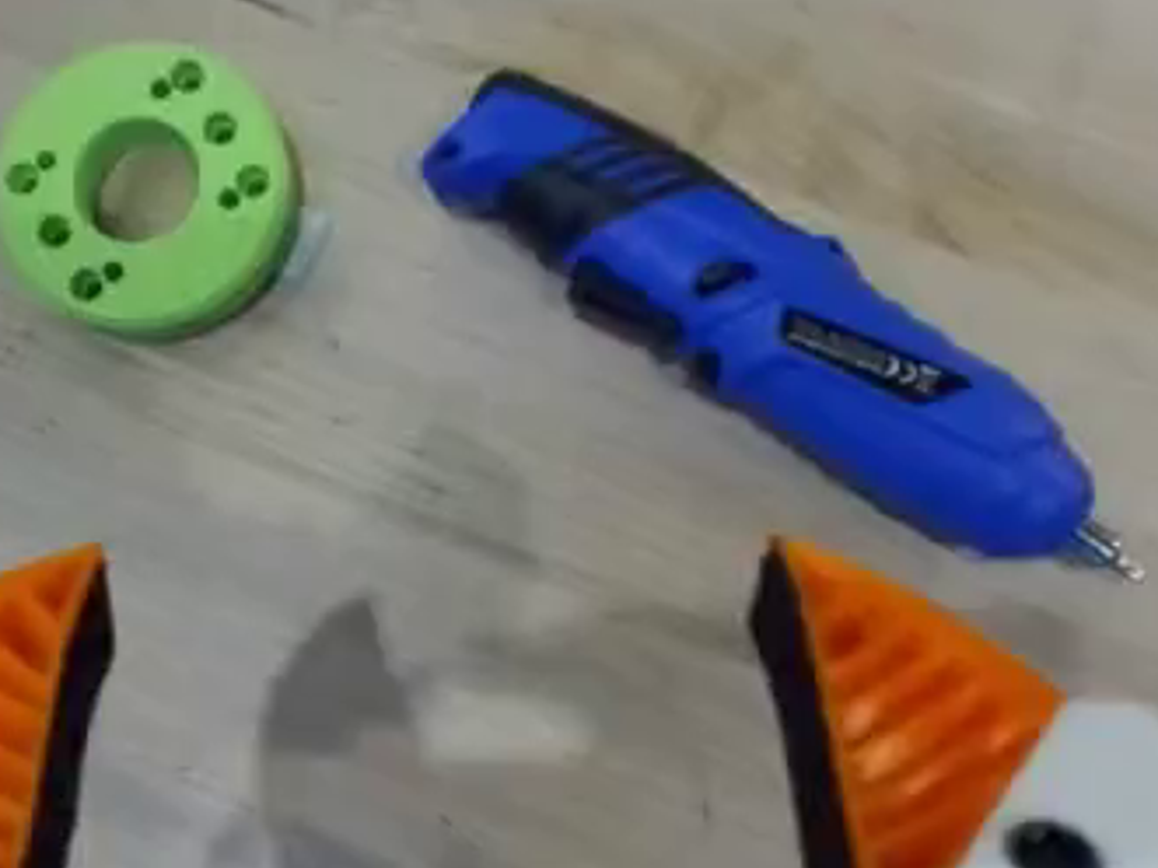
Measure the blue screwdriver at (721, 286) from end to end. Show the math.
Physical span ≈ 22.8 cm
Endpoints: (461, 116), (1122, 549)
Span in the image = √((1122 - 461)² + (549 - 116)²) = 790 px
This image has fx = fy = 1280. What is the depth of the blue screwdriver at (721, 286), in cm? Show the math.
Distance = focal length × physical span / span in the image = 1280 × 22.8 / 790 = 36.9 cm
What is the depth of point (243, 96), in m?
0.378
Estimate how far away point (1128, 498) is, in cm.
37.5
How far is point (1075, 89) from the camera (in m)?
0.388
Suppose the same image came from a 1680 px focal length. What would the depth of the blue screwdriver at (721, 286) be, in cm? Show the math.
Distance = focal length × physical span / span in the image = 1680 × 22.8 / 790 = 48.5 cm
